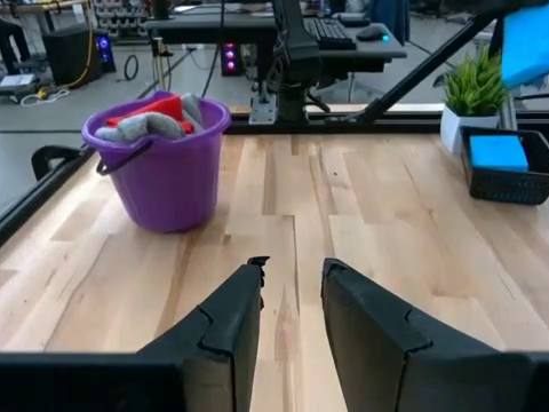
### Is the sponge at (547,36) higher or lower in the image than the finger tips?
higher

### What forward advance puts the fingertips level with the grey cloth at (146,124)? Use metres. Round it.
0.26 m

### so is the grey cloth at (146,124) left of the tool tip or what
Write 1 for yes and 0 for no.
1

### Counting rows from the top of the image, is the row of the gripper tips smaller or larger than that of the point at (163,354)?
smaller

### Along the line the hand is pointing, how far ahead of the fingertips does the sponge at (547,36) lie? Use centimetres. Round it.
24 cm

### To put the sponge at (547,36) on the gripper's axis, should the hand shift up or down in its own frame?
up

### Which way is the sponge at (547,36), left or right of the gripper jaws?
right

